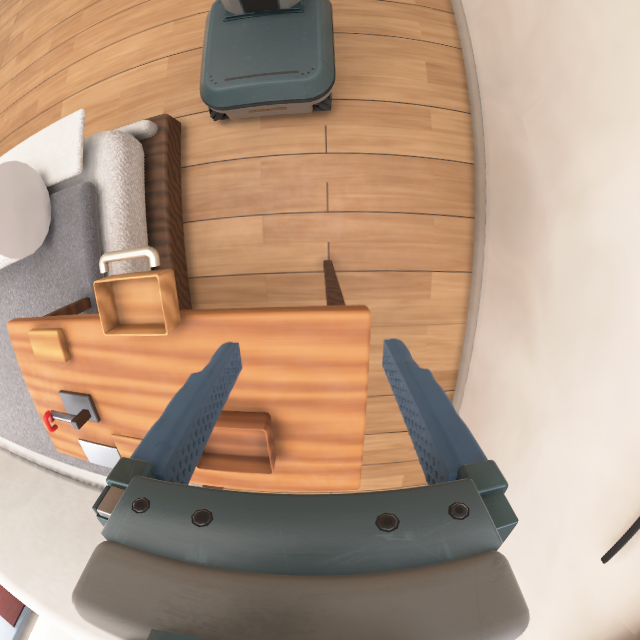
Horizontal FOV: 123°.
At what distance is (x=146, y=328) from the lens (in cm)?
41.4

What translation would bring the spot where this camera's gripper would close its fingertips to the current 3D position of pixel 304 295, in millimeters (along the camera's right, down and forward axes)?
(-59, -120, 1060)

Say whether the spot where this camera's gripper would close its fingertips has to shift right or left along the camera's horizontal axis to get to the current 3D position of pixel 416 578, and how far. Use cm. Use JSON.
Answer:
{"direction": "right", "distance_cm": 2.1}

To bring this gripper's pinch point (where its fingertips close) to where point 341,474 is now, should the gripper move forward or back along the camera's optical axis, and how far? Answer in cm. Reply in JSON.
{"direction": "forward", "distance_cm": 37.5}

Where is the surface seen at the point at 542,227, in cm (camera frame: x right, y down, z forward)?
(67.2, -27.9, 69.6)

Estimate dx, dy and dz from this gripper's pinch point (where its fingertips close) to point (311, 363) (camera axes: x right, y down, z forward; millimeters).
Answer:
(-8, 48, 293)

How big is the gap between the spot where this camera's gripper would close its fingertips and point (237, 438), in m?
0.42

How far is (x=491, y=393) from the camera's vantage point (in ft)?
3.40

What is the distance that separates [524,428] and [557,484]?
24.4 cm

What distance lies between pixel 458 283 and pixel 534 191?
56.3cm

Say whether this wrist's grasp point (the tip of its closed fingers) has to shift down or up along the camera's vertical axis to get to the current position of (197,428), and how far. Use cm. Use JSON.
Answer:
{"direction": "down", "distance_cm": 2.1}

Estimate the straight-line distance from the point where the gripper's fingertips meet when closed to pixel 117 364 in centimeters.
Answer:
48.2

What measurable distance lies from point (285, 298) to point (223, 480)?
2.645 feet

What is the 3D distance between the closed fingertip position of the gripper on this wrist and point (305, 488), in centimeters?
51.4

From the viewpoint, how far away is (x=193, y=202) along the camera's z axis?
3.594 feet

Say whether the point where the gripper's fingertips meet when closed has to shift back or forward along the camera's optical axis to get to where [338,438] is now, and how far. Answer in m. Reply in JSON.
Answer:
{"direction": "forward", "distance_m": 0.343}

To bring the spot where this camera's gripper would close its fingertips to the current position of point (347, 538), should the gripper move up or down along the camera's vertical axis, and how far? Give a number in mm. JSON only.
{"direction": "down", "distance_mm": 21}

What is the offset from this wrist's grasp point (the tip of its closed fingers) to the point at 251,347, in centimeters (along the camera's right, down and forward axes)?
(-10.1, 2.3, 28.5)

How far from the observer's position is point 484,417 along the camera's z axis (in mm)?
1076

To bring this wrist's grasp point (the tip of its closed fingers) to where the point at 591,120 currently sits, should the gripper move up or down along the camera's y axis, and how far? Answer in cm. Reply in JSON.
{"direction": "up", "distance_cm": 50.8}
